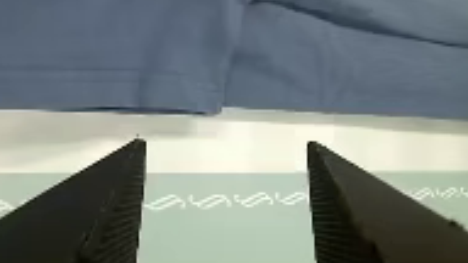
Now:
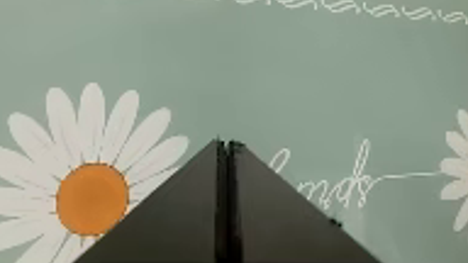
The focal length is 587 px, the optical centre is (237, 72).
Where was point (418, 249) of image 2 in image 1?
out of view
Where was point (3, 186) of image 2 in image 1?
out of view
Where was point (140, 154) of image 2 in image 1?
out of view
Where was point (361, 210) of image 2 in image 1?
out of view
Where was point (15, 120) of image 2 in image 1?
out of view
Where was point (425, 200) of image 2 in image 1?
out of view
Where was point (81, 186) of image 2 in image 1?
out of view
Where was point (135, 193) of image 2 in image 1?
out of view
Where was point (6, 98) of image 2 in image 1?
out of view
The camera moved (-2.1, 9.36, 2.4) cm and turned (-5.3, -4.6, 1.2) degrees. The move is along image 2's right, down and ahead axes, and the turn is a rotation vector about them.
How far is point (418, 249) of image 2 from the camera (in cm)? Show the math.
Same point in image 1: out of view, so can't triangulate
Estimated depth ≈ 41.1 cm
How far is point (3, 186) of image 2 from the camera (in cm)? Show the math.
Same point in image 1: out of view, so can't triangulate
Estimated depth ≈ 28.2 cm
